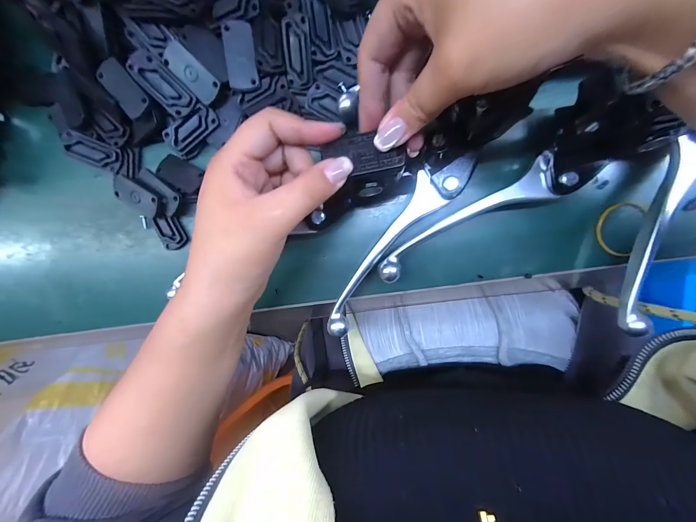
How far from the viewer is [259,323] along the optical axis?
1.049 m

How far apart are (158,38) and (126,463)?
0.313 metres

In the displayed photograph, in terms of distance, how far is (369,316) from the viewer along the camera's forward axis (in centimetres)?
31.7

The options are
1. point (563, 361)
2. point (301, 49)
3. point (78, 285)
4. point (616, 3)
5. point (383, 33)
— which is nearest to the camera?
point (616, 3)

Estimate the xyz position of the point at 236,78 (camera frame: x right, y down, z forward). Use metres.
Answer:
(-0.089, -0.146, 0.237)

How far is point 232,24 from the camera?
9.06 inches

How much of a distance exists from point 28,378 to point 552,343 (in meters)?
0.786

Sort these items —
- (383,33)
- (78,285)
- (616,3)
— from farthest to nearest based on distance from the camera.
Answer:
(78,285) → (383,33) → (616,3)

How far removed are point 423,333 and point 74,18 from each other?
379 mm

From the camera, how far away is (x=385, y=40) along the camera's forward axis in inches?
6.07

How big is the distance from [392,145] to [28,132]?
0.367 metres

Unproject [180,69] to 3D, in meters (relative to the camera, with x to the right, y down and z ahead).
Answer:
(-0.134, -0.153, 0.238)

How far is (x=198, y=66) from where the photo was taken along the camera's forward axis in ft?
0.779

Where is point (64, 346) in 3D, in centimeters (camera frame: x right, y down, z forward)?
(-53.6, 16.2, 56.1)

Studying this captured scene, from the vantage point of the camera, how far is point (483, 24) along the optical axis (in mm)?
116

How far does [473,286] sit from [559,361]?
9.4 cm

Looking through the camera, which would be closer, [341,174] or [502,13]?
[502,13]

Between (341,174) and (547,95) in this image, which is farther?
(547,95)

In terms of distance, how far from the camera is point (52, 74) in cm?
26.2

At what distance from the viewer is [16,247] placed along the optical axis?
0.972 feet

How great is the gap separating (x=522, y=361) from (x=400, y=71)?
0.800 feet

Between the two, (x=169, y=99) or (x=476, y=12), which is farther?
(x=169, y=99)

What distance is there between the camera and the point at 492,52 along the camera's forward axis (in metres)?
0.119
